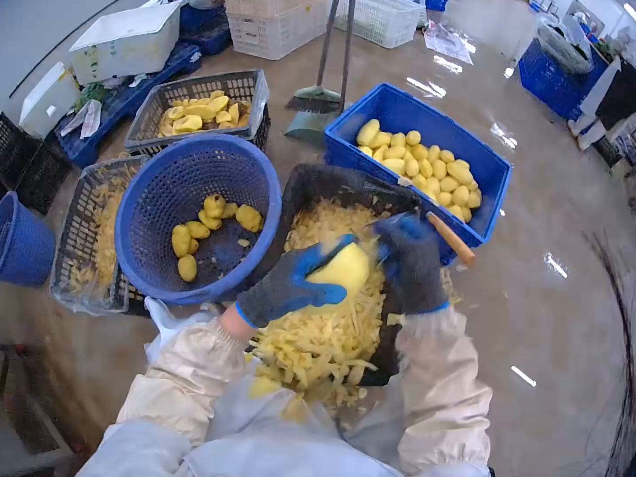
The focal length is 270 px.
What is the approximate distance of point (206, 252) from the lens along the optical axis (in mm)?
922

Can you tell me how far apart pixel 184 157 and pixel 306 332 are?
0.586 m

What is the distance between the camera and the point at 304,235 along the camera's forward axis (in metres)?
0.790

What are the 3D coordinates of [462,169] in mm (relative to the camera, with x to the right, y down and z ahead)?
(572, -284, 950)

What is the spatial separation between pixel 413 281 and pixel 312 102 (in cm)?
98.8

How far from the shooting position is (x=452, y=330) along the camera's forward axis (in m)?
0.305

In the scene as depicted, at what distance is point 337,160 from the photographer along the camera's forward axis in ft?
2.728

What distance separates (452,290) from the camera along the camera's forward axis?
3.067 ft

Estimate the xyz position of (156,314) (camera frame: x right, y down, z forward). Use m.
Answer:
(-0.297, 0.133, 0.418)

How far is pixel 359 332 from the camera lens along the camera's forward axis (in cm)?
67.4

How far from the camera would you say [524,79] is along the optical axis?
5.058ft

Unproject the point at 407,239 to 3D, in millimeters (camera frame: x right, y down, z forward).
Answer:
(117, 0, 342)

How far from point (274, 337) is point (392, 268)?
33.5cm

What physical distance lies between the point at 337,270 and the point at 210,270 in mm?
659

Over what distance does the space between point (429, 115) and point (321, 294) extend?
920 mm

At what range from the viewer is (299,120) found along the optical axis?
1.157 meters

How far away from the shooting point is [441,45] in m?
1.598

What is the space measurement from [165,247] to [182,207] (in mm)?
149
